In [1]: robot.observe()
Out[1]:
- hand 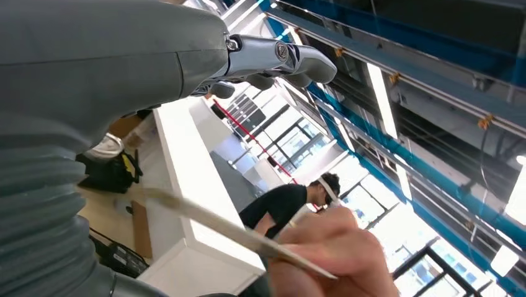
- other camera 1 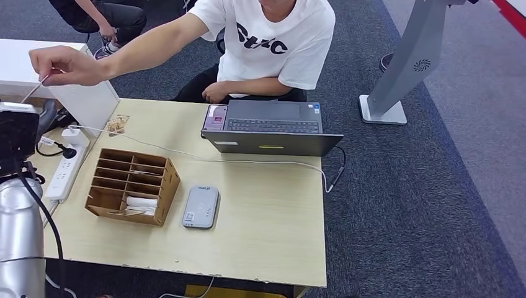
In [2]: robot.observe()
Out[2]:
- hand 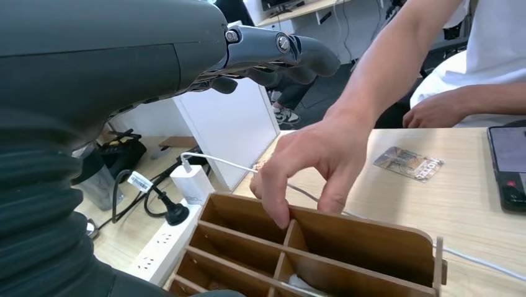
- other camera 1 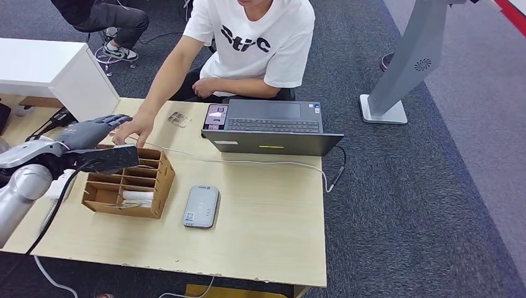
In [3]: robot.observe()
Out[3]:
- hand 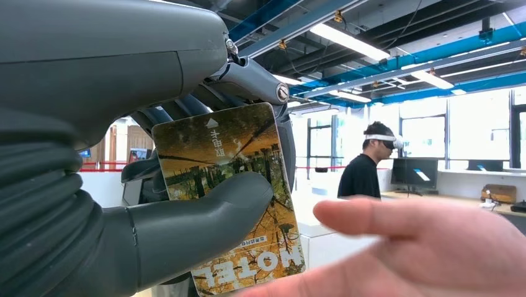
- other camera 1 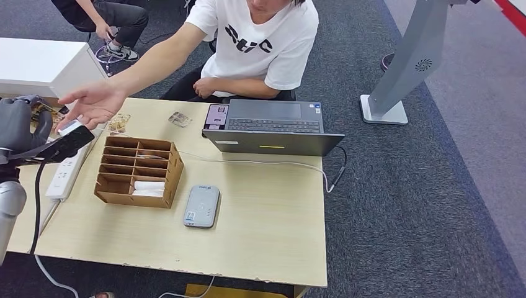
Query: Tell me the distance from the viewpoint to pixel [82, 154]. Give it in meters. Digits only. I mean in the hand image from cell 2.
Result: 0.52
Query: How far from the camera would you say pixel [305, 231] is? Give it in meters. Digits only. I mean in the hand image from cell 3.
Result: 0.32
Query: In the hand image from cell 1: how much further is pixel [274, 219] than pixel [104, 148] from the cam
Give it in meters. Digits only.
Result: 1.24
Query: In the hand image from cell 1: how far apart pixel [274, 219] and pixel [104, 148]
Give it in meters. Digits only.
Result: 1.38
